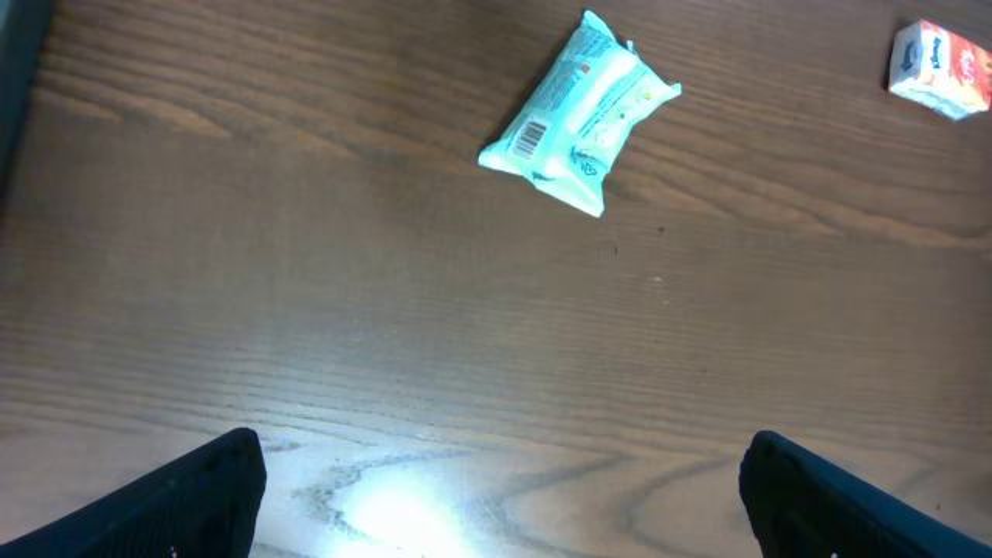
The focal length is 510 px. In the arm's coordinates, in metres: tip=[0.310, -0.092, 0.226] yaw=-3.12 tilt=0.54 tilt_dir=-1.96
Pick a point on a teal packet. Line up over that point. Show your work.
Teal packet: pixel (600, 92)
Where the gripper would land: (412, 342)
Error right in the picture ~ 0.111 m
Error up in the picture ~ 0.161 m
Picture right, in the arm's axes = (cos(yaw), sin(yaw)) = (cos(-3.12), sin(-3.12)) = (-1.000, -0.022)
Picture up, in the arm's axes = (-sin(yaw), cos(yaw)) = (0.022, -1.000)
Move = error right * picture right + error up * picture up = 0.111 * (-1.000, -0.022) + 0.161 * (0.022, -1.000) = (-0.107, -0.163) m
Target = tip + move = (0.310, -0.092) + (-0.107, -0.163) = (0.203, -0.255) m
Length of the move = sqrt((-0.107)**2 + (-0.163)**2) = 0.195 m
Already lined up (within 0.02 m)? 0.195 >= 0.02, so no
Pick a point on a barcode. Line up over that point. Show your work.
Barcode: pixel (529, 138)
Where the gripper would land: (412, 342)
Error right in the picture ~ 0.066 m
Error up in the picture ~ 0.128 m
Picture right, in the arm's axes = (cos(yaw), sin(yaw)) = (cos(-3.12), sin(-3.12)) = (-1.000, -0.022)
Picture up, in the arm's axes = (-sin(yaw), cos(yaw)) = (0.022, -1.000)
Move = error right * picture right + error up * picture up = 0.066 * (-1.000, -0.022) + 0.128 * (0.022, -1.000) = (-0.063, -0.129) m
Target = tip + move = (0.310, -0.092) + (-0.063, -0.129) = (0.247, -0.221) m
Length of the move = sqrt((-0.063)**2 + (-0.129)**2) = 0.144 m
Already lined up (within 0.02 m)? 0.144 >= 0.02, so no
